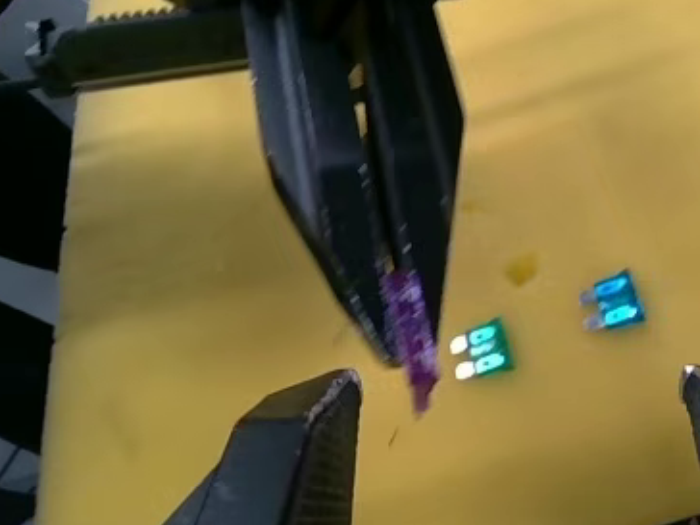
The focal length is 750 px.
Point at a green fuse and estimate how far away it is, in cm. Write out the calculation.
Pixel: (483, 352)
Edge pixels: (458, 355), (507, 344)
Apparent size = sqrt((507 - 458)**2 + (355 - 344)**2) = 50 px
Real size ~ 1.7 cm
Distance from the camera = focal length * real size / apparent size = 750 * 1.7 / 50 = 25.5 cm
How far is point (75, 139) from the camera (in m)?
0.343
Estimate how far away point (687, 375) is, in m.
0.109
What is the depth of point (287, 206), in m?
0.120
